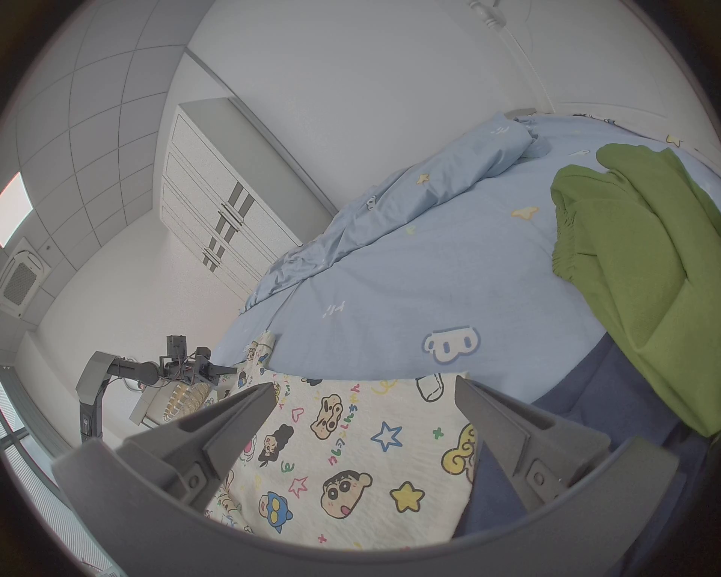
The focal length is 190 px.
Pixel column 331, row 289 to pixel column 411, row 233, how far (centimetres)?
Approximately 21.2 cm.
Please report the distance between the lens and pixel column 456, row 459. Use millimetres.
Approximately 91 mm.
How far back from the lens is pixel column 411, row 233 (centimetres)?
Approximately 37.8 cm.
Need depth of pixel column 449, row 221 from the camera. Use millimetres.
Approximately 313 mm.
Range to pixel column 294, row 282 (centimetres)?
Approximately 71.8 cm.
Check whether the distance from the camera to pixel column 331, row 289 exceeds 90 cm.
Nope.
